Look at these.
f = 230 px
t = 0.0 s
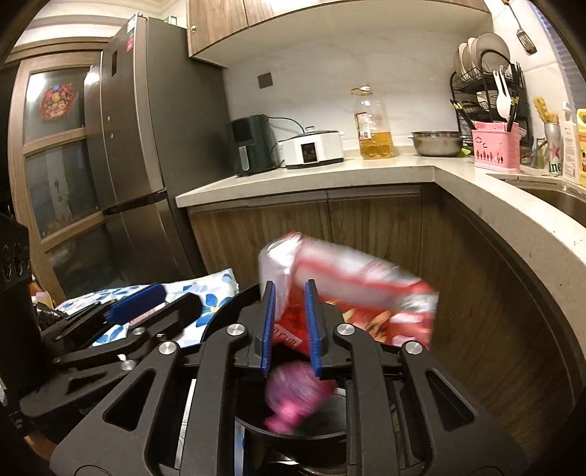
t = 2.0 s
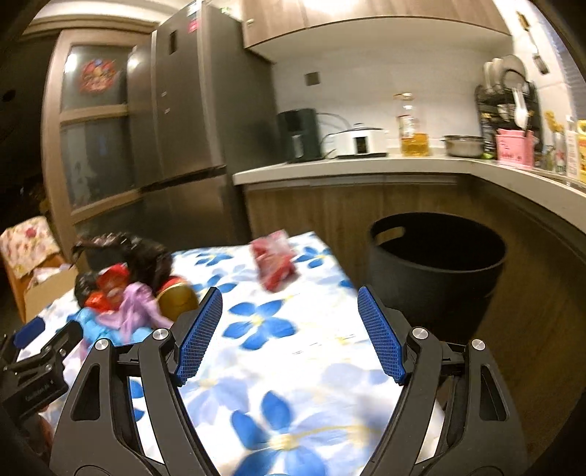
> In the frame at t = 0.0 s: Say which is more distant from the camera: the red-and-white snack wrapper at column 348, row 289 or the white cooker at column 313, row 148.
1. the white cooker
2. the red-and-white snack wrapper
1.
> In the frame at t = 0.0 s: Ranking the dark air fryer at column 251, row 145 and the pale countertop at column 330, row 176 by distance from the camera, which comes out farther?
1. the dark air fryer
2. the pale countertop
1.
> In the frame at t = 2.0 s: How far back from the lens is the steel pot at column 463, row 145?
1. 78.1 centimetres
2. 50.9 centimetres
1.
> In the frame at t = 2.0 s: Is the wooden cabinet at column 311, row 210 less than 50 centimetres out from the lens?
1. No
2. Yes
1.
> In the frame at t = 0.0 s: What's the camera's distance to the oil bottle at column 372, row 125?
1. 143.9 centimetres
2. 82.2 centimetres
2.
